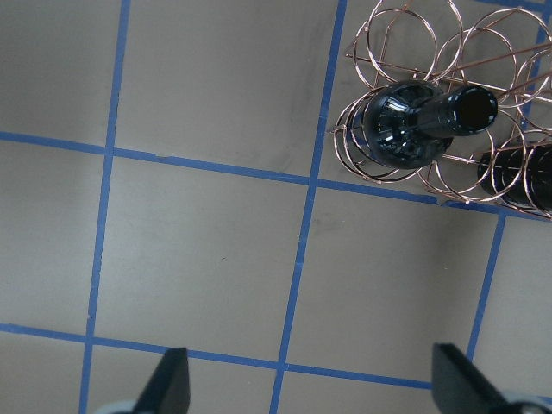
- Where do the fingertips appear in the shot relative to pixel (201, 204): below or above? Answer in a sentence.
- In the shot, the fingertips are below pixel (201, 204).
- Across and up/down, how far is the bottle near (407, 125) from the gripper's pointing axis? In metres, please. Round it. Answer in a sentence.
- The gripper should go 0.08 meters to the right and 0.10 meters up.
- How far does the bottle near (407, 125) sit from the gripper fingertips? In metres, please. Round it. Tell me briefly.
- approx 0.20 meters
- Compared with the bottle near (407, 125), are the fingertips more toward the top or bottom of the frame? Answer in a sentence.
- The fingertips are nearer the bottom of the frame than the bottle near (407, 125).
